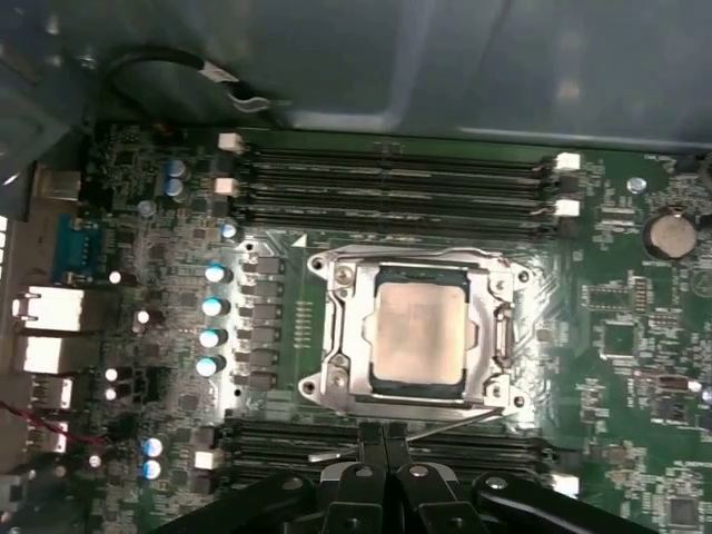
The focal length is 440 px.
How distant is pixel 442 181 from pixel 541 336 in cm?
8.3

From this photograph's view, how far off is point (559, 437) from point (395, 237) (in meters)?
0.116

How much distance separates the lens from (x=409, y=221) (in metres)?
0.202

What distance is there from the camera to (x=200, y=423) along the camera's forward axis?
197 millimetres

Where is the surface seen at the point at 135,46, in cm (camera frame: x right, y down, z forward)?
(-7.5, -7.8, 15.1)

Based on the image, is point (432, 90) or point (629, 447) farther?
point (629, 447)

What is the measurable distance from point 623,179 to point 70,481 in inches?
11.30

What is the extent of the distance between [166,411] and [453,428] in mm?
128

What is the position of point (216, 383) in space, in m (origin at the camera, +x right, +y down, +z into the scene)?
(-0.062, 0.050, 0.198)

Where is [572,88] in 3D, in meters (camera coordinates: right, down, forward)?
(0.080, -0.067, 0.160)

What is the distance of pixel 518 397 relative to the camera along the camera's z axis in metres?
0.196

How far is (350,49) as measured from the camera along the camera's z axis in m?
0.151

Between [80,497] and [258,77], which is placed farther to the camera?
[80,497]

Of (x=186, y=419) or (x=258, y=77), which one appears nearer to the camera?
(x=258, y=77)

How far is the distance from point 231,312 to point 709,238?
0.732ft

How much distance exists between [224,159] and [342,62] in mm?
65

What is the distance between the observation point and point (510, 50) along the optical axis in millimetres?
140

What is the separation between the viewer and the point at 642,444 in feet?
0.640

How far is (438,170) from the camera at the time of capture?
0.669ft

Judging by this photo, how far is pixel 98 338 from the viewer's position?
0.196 meters

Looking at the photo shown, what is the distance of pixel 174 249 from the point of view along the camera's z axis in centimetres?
20.3
